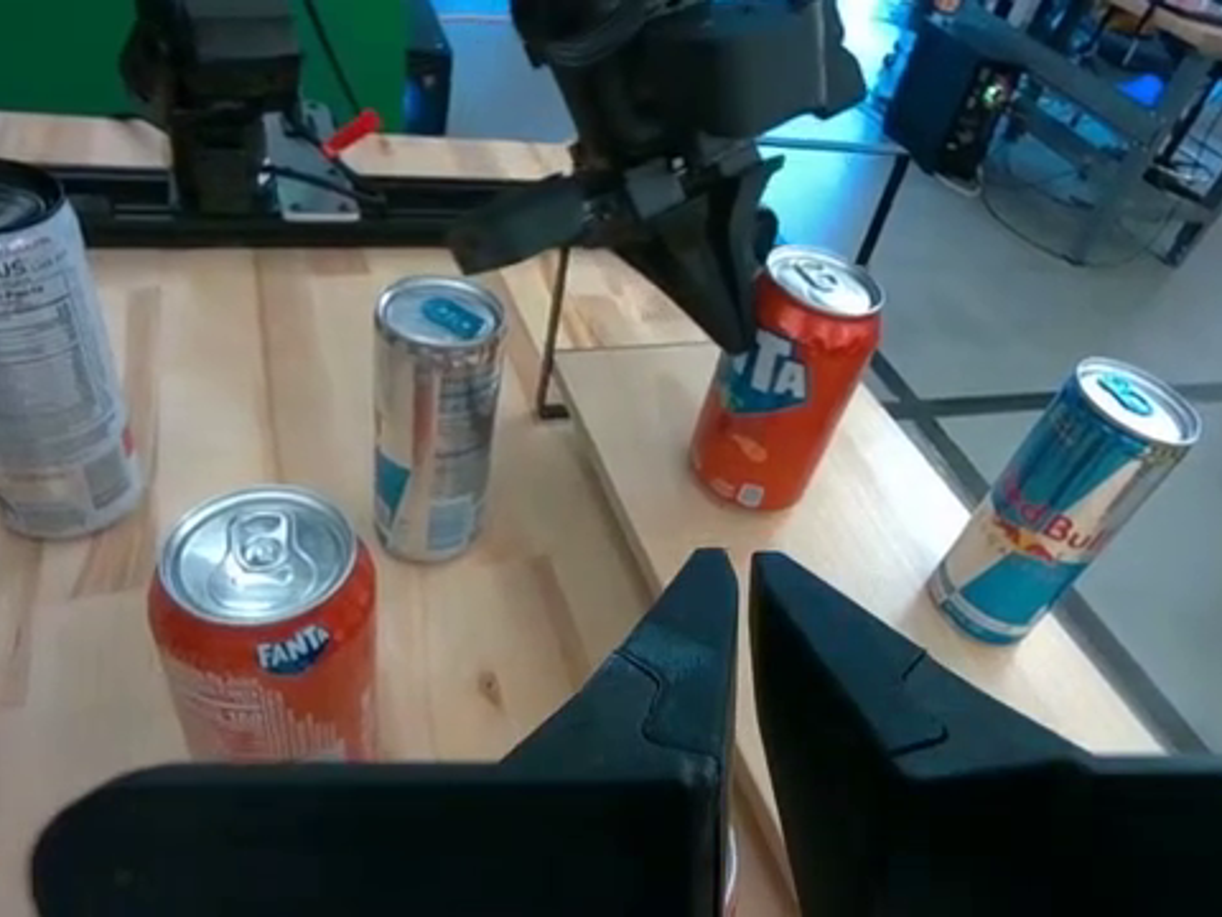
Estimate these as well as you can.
Question: What's the actual width across the silver can at pixel (439,317)?
A. 0.081 m
B. 0.050 m
C. 0.030 m
D. 0.019 m
Answer: B

Question: I'd like to know the width of the red-orange can at pixel (782,385).
A. 0.013 m
B. 0.027 m
C. 0.058 m
D. 0.006 m
Answer: C

Question: Report the longest visible dimension of the red-orange can at pixel (782,385).
A. 0.275 m
B. 0.128 m
Answer: B

Question: Which one is closer up, the silver can at pixel (439,317) or the orange can at pixel (263,582)?
A. the orange can
B. the silver can
Answer: A

